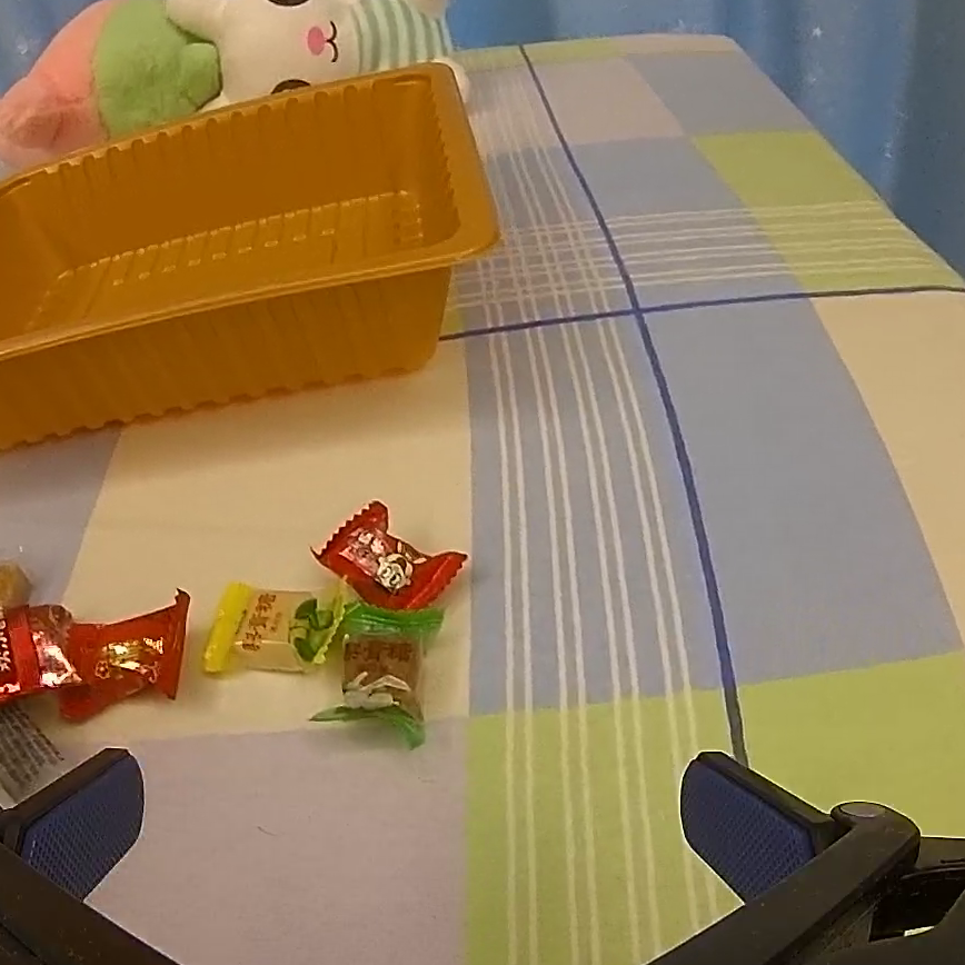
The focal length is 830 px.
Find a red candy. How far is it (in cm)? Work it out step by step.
Location: (386, 569)
Endpoints: (347, 520), (436, 596)
Span in the image = √((436 - 347)² + (596 - 520)²) = 117 px
Real span ≈ 3.7 cm
Distance = focal length · real span / span in the image = 830 · 3.7 / 117 = 26.2 cm
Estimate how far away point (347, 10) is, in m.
0.454
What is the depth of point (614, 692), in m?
0.223
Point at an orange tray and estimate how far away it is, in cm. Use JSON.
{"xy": [280, 244], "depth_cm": 41.0}
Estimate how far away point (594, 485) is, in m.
0.272
